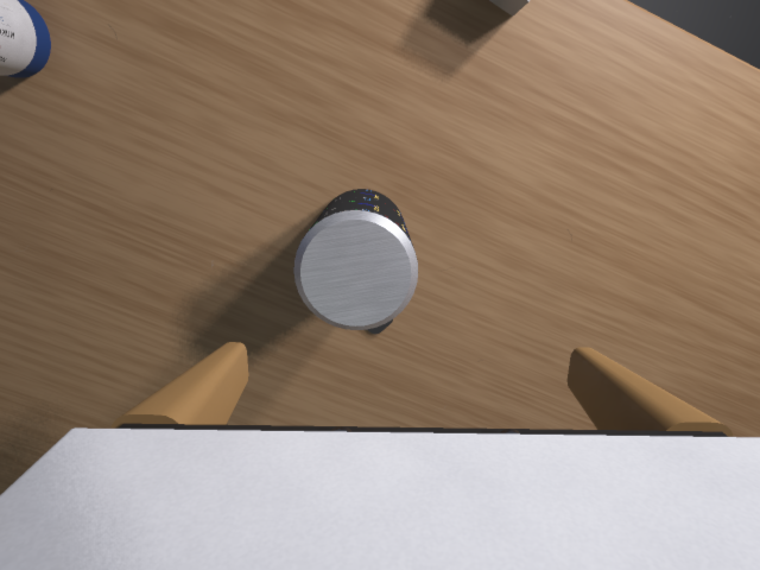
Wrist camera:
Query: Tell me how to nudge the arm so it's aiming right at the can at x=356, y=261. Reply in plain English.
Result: I'd say 2.1 centimetres left and 0.8 centimetres up.
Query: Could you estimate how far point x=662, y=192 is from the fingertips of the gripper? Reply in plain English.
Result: roughly 30.6 centimetres
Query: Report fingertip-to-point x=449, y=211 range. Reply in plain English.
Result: Approximately 23.0 centimetres.
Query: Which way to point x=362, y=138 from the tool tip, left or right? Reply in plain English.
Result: Left for point x=362, y=138.
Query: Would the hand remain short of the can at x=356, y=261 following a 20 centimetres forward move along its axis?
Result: no
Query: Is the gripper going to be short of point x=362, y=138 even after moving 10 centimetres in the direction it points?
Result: yes
